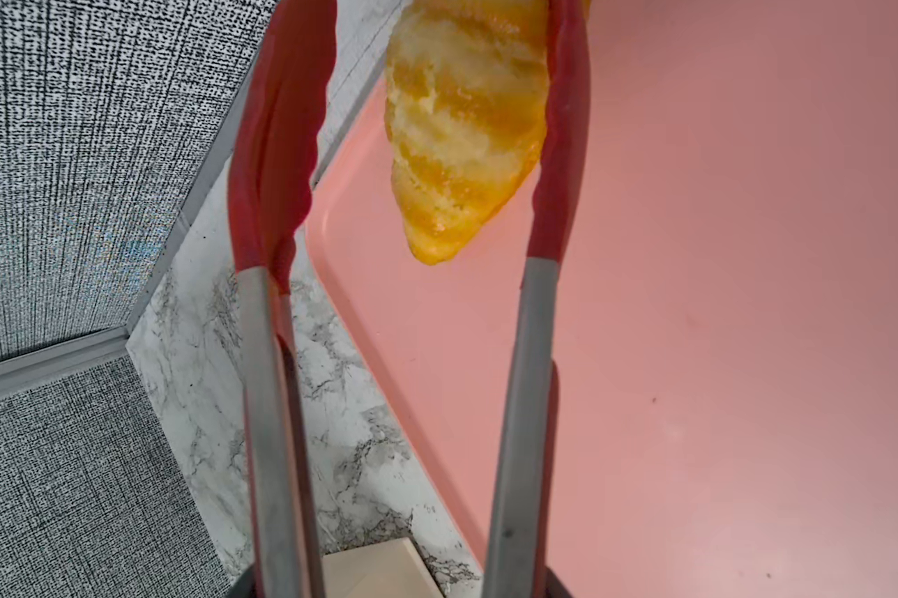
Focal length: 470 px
1. Were the photo reflected across its horizontal midline, where would the pink tray at pixel column 822, row 496 end up, right or left?
right
2. Poking the pink tray at pixel column 822, row 496 so it moves toward the image's vertical centre line: left or right side?
right
